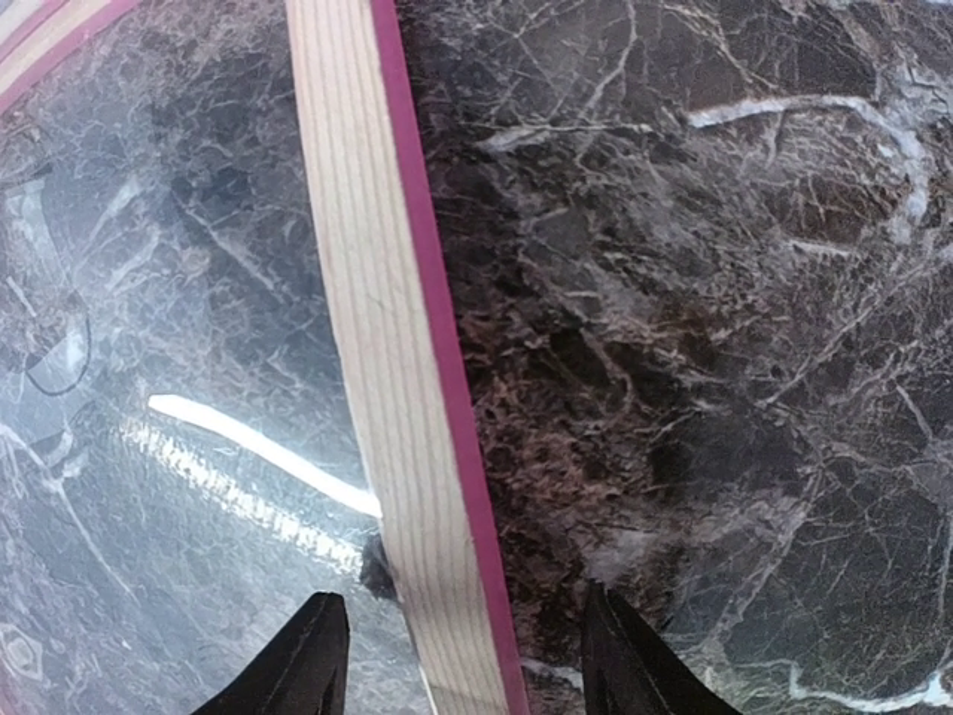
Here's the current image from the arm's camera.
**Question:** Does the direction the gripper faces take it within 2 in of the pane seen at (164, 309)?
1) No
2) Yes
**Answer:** 1

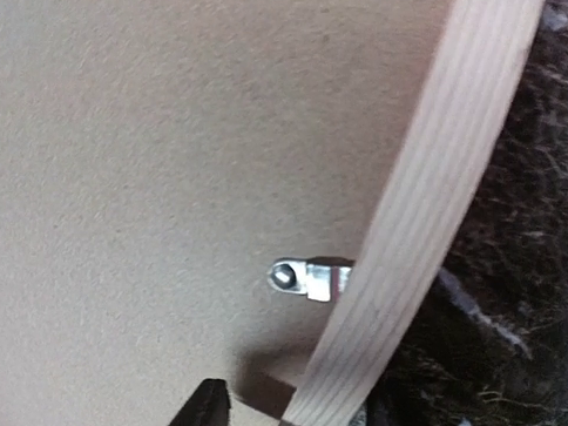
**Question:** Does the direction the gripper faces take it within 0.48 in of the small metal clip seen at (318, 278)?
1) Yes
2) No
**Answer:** 2

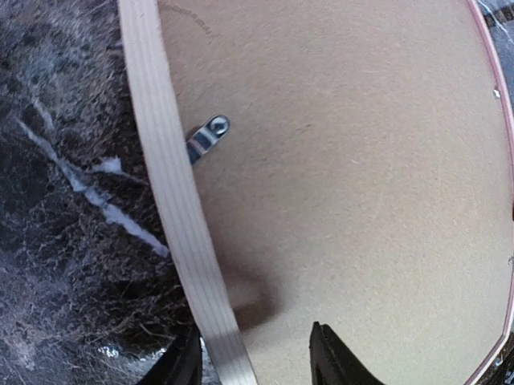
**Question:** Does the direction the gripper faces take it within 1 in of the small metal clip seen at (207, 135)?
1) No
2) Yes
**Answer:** 1

